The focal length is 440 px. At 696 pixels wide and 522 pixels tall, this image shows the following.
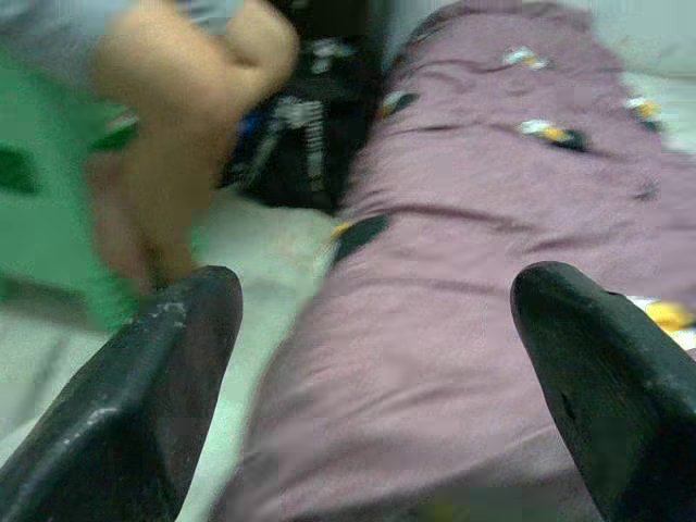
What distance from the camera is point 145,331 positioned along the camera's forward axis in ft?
0.218

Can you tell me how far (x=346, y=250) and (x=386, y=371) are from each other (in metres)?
0.203

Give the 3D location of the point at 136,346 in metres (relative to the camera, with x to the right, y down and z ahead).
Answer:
(-0.030, 0.013, 0.063)

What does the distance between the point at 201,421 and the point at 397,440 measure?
0.666ft

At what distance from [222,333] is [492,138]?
2.302 feet

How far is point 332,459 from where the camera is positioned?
0.264m

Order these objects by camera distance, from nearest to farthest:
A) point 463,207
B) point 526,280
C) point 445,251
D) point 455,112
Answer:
point 526,280 < point 445,251 < point 463,207 < point 455,112

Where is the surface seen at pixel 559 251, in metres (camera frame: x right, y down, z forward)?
(0.215, -0.007, 0.449)

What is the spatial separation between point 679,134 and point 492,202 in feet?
2.111

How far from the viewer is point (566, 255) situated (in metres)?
0.443

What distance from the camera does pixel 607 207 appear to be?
1.779 ft

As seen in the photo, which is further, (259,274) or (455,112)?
(259,274)

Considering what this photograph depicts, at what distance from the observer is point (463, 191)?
550mm

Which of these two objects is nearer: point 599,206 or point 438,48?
point 599,206

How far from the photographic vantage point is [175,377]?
0.066 meters

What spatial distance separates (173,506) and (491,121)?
0.804 metres

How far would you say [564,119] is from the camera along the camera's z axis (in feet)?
2.681

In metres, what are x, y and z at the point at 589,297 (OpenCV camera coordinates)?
(0.042, 0.007, 0.076)

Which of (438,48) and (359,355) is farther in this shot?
(438,48)

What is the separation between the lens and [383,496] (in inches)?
9.76

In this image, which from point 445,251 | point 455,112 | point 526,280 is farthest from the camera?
point 455,112

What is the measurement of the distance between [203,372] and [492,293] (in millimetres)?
335

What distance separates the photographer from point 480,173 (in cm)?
60.6
